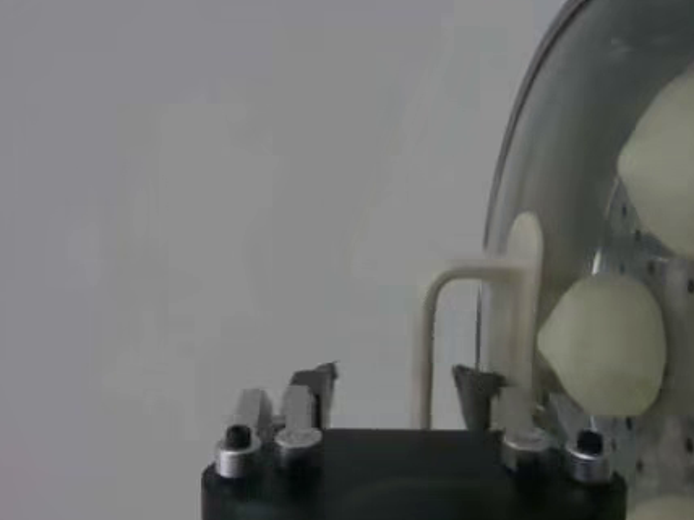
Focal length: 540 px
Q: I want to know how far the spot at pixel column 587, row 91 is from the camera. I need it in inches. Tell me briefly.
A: 9.6 inches from the camera.
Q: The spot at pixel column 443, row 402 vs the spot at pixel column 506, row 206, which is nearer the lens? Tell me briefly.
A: Closer: the spot at pixel column 506, row 206
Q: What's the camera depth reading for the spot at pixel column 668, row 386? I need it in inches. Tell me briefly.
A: It's roughly 9.8 inches from the lens.
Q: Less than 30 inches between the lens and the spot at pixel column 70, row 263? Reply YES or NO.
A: YES
